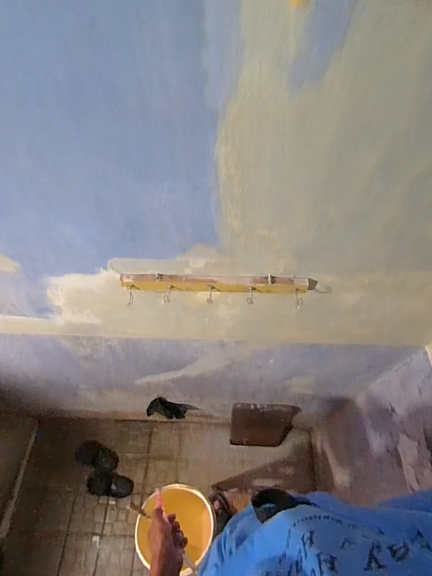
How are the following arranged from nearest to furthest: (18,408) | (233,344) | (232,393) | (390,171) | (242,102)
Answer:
1. (242,102)
2. (390,171)
3. (233,344)
4. (232,393)
5. (18,408)

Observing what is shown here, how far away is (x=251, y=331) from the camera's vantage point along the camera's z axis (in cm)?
91.9

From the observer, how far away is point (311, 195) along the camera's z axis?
18.67 inches

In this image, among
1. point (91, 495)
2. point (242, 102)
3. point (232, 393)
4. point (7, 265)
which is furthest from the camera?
point (91, 495)

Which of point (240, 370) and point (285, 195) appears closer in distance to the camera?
point (285, 195)

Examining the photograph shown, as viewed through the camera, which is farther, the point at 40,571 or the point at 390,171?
the point at 40,571

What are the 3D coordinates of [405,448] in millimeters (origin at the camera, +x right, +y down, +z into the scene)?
(603, 509, 1012)

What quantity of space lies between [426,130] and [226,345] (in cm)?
74.0

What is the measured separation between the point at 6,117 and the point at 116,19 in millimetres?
195

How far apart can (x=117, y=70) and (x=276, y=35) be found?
17.3 centimetres

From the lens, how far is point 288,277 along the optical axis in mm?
662

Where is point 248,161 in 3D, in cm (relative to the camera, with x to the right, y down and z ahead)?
(4.4, -17.2, 43.1)

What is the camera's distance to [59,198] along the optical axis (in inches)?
19.76

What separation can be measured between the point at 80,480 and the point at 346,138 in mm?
2370

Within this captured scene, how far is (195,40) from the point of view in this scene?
12.64 inches

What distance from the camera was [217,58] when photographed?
0.334 m

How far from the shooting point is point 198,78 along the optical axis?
0.351 m

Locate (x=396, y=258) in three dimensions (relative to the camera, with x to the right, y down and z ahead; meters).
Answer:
(0.342, -0.057, 0.603)

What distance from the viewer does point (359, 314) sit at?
0.778m

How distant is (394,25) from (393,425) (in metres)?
1.159

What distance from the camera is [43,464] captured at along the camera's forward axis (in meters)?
1.983

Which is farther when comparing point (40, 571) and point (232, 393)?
point (40, 571)

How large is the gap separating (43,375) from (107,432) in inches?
38.89
